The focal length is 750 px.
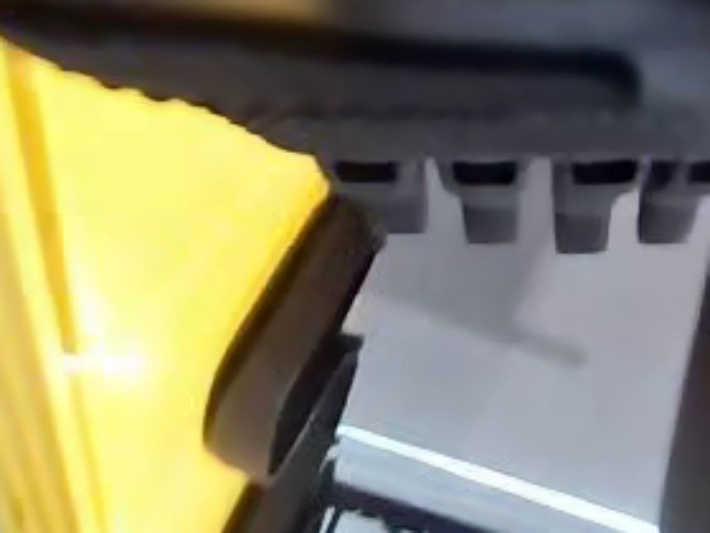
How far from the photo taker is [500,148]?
73 mm

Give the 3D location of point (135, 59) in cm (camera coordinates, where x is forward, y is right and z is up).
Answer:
(6.2, -1.5, 1.5)

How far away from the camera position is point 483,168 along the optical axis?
0.334 feet

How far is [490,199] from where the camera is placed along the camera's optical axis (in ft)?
0.38

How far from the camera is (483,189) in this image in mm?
114

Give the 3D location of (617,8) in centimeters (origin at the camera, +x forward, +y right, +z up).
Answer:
(4.6, 1.6, 1.6)

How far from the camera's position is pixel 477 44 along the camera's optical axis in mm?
52

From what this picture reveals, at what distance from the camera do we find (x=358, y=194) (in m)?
0.11

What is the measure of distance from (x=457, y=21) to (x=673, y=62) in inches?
0.58

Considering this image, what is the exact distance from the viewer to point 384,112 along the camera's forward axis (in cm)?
6.4

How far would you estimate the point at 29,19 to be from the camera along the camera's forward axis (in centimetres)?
6.0

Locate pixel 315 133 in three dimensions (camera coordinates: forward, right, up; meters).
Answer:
(0.074, -0.003, 0.012)

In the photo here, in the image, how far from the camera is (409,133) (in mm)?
70
